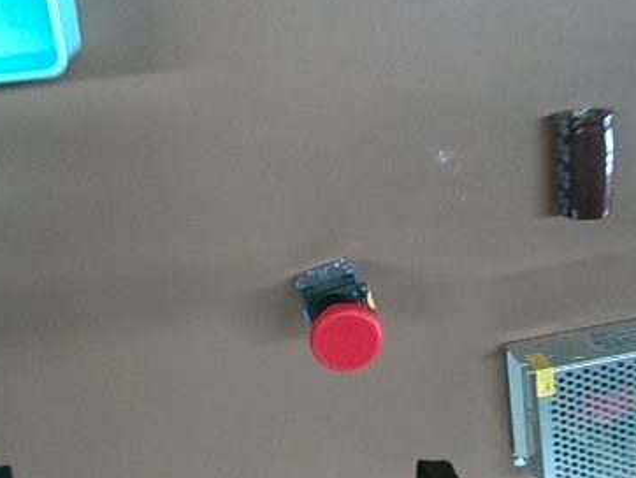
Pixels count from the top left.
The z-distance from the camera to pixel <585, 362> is 43 cm.
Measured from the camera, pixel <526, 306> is 45 cm away.
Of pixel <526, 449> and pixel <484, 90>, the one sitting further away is pixel <526, 449>.
